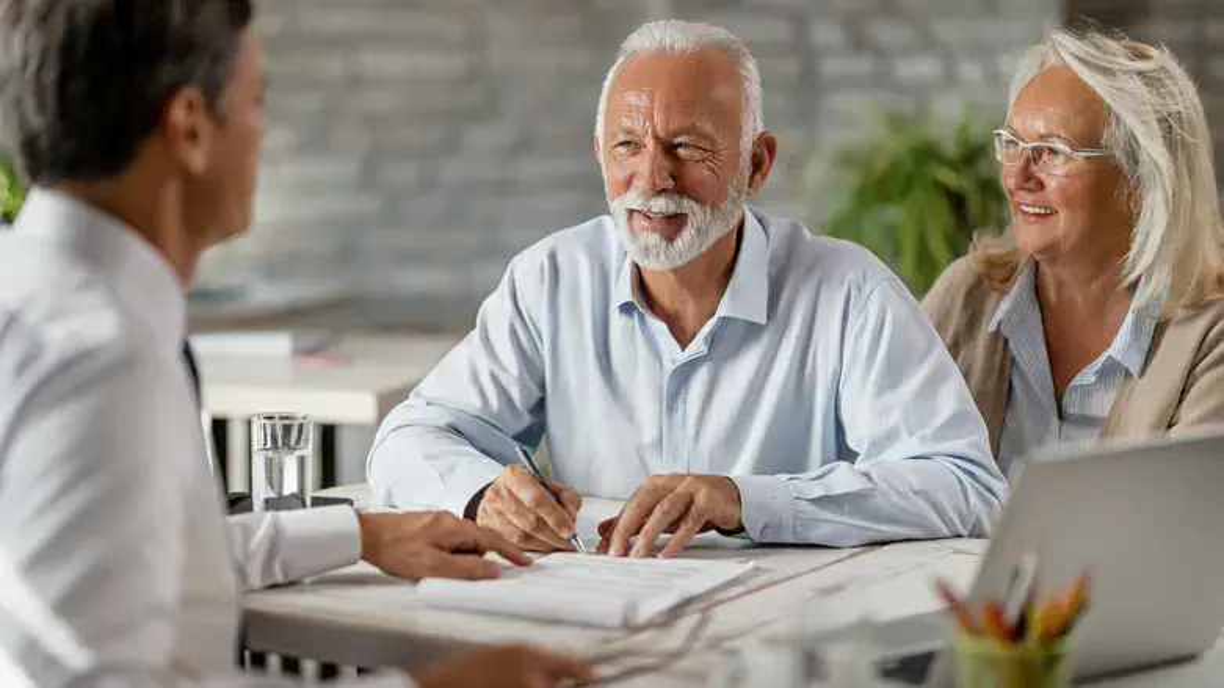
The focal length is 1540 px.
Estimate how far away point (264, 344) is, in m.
3.965
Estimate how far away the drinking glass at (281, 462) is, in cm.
194.7
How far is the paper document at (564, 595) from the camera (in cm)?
157.9
